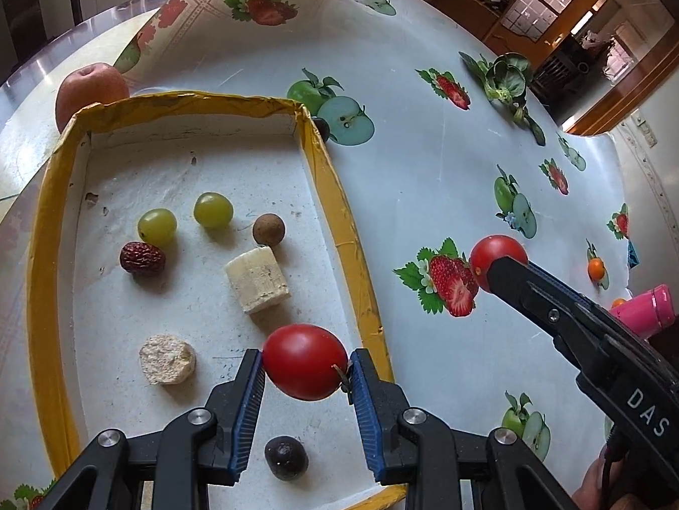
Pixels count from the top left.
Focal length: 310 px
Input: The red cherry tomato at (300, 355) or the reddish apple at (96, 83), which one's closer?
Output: The red cherry tomato sits closer.
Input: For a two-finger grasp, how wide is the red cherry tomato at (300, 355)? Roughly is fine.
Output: About 0.03 metres across.
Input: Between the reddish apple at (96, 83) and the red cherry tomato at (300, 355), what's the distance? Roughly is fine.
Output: Roughly 0.24 metres.
